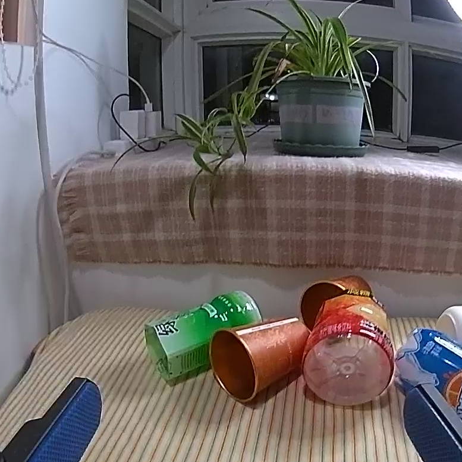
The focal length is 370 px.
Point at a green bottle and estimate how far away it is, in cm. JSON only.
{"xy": [176, 340], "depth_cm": 34.4}
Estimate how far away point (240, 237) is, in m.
0.46
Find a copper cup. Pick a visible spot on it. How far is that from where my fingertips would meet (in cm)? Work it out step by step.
Where the fingertips would meet: at (248, 377), depth ≈ 13.1 cm
Copper cup: at (269, 345), depth ≈ 32.9 cm
Ahead = object depth - fingertip depth = 32.9 - 13.1 = 19.8 cm
Right of the fingertips ≈ 1.8 cm
Down from the fingertips ≈ 2.3 cm
Straight-line distance = sqrt(ahead^2 + right^2 + down^2) = sqrt(19.8^2 + 1.8^2 + 2.3^2) = 20.0 cm
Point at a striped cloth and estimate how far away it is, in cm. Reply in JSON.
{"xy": [401, 211], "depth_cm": 42.3}
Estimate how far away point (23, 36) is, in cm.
33.6
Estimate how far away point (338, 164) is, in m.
0.42
